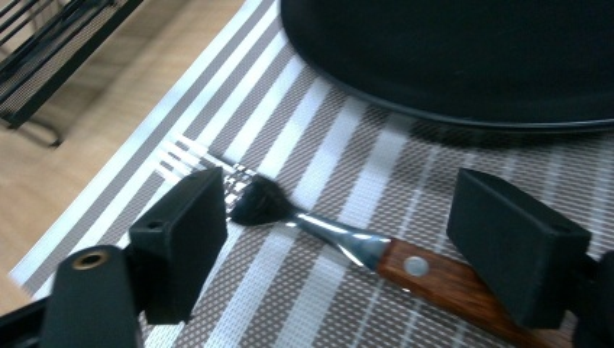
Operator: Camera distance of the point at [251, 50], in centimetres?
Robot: 19.7 cm
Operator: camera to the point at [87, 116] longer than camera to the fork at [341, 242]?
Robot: yes
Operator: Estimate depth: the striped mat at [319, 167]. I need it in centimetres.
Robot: 13.4 cm
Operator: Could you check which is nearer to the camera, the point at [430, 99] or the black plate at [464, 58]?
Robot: the point at [430, 99]
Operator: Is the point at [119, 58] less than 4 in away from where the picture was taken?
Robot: no
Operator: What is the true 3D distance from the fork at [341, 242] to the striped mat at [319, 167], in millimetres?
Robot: 37 mm
